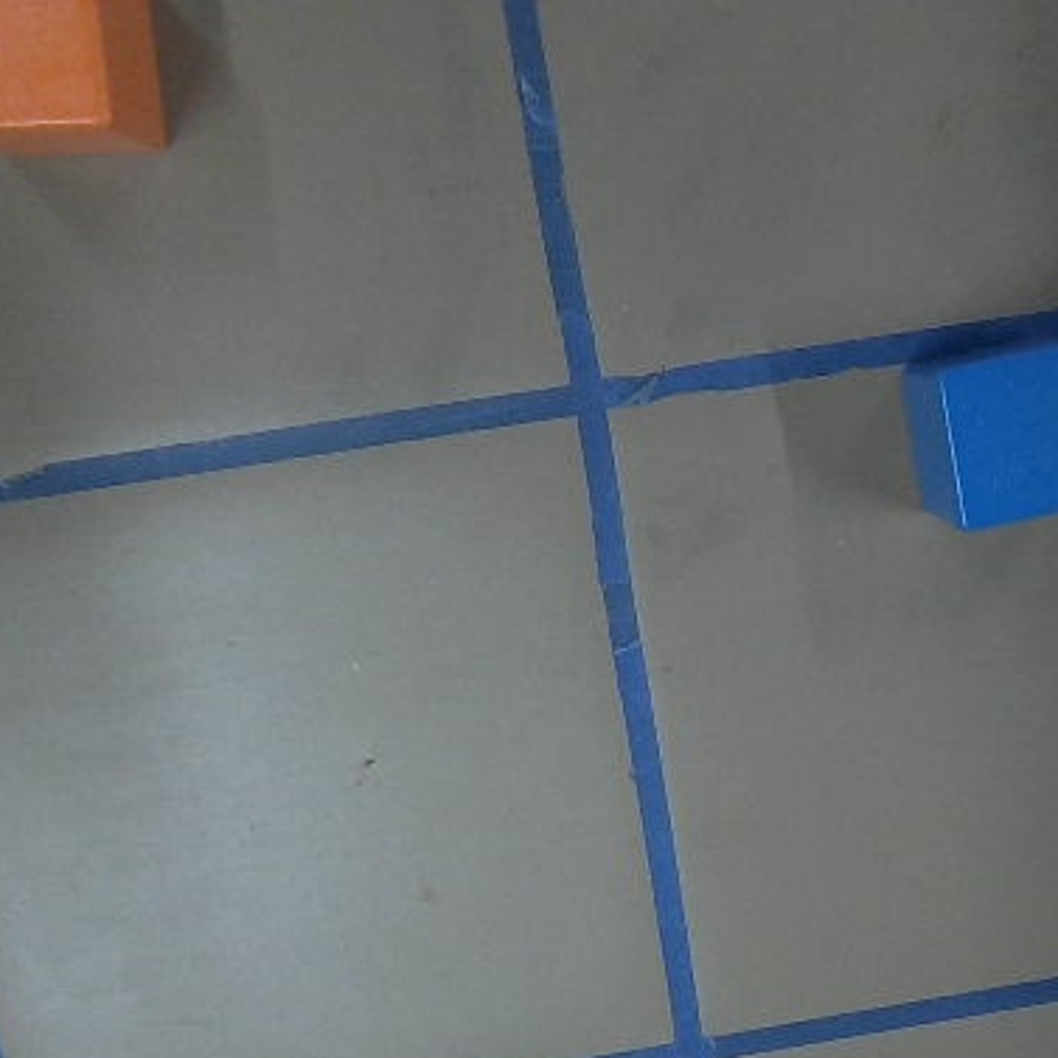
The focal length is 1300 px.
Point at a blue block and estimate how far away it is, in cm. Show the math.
Location: (1014, 422)
Endpoints: (1000, 353), (1021, 517)
Apparent size = √((1021 - 1000)² + (517 - 353)²) = 165 px
Real size ≈ 4.9 cm
Depth = focal length × real size / apparent size = 1300 × 4.9 / 165 = 38.6 cm
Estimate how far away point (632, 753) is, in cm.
44.8
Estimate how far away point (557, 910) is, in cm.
46.0
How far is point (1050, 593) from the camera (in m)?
0.447
